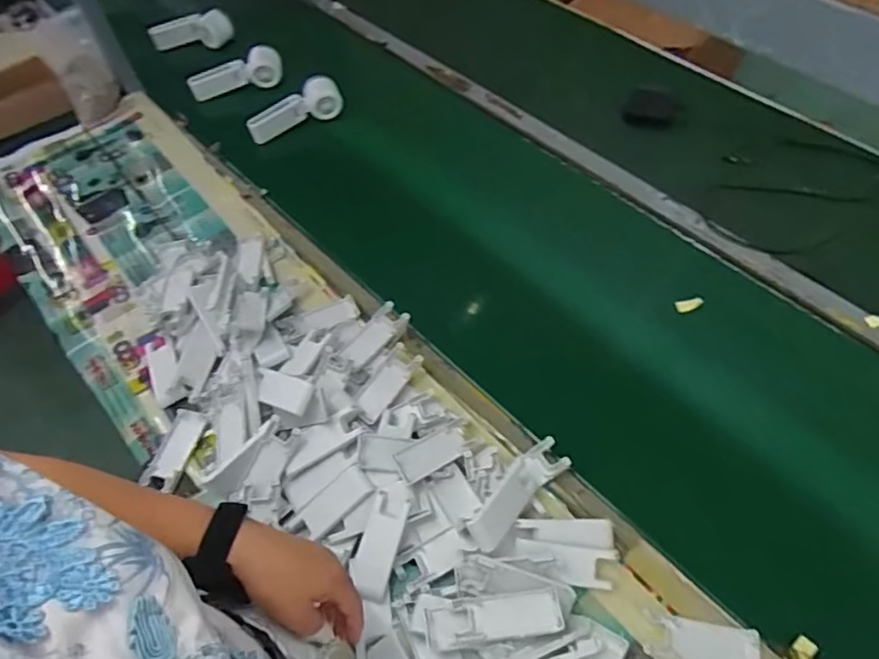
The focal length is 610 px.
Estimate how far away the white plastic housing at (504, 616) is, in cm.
57.2
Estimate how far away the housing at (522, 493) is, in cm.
64.5
